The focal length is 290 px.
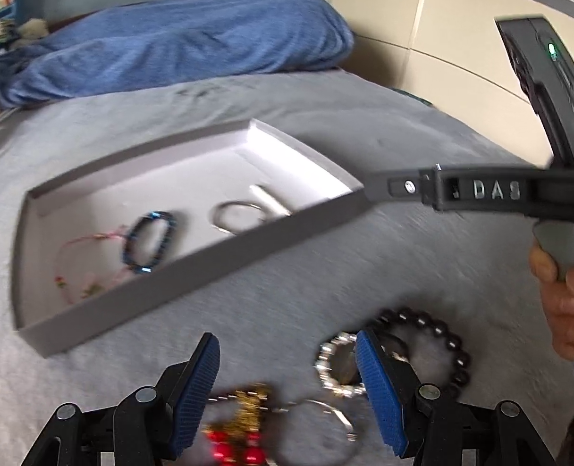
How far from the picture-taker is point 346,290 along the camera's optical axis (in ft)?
0.67

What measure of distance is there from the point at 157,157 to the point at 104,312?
207mm

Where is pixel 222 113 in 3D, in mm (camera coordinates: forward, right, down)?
(486, -115, -217)

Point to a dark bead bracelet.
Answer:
(440,345)

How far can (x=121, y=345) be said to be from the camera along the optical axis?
150 mm

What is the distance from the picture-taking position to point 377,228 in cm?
26.6

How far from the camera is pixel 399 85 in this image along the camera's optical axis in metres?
1.38

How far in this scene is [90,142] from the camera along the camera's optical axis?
377 millimetres

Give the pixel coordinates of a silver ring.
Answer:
(313, 439)

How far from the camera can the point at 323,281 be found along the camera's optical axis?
0.21 metres

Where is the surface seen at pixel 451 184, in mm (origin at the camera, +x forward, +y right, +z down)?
(107, 69, -22)

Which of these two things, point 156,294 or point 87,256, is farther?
point 87,256

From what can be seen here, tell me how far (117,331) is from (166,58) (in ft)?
2.92

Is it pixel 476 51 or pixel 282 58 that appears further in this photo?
pixel 476 51

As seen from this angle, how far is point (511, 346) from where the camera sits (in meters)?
0.17

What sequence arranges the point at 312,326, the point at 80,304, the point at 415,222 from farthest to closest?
the point at 415,222, the point at 312,326, the point at 80,304

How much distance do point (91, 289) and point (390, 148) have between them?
1.443ft

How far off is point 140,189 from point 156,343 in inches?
7.13

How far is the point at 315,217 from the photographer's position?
23.0 centimetres

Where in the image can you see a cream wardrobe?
[478,24]

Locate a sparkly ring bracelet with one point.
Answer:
(336,369)
